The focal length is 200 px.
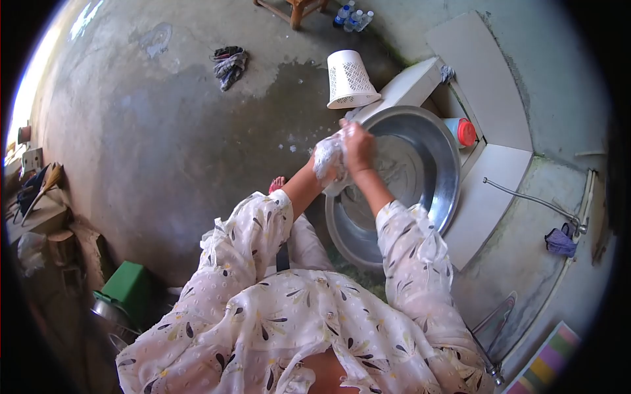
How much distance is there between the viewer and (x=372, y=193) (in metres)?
0.399

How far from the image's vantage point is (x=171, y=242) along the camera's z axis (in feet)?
4.025

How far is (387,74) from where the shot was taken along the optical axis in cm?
114.7

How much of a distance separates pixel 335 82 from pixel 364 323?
1.014m

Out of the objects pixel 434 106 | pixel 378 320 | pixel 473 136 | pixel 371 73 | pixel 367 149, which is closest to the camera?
pixel 378 320

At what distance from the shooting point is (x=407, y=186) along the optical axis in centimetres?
89.6

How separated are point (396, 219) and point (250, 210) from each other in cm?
26.1

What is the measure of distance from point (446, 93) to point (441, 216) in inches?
27.33

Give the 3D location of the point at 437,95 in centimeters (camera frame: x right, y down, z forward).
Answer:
(72.3, -52.8, 94.1)

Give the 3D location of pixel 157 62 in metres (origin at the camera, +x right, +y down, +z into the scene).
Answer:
(-1.067, -0.837, 0.873)

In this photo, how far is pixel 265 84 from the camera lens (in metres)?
1.030

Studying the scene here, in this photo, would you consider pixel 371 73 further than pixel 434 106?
Yes

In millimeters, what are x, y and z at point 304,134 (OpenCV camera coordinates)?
(-54, -299, 1159)

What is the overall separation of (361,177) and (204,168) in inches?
41.04

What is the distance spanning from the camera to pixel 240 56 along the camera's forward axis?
93.0 cm

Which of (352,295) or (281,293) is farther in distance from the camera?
(352,295)

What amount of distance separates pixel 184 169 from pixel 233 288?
1.133 metres

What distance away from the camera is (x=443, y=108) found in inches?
38.43

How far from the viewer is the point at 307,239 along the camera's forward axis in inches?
30.34

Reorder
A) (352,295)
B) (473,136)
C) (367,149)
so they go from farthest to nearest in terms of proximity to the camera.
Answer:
1. (473,136)
2. (367,149)
3. (352,295)

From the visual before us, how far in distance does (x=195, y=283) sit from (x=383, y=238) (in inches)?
12.56

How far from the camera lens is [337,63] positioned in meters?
0.908

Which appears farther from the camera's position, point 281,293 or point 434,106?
point 434,106
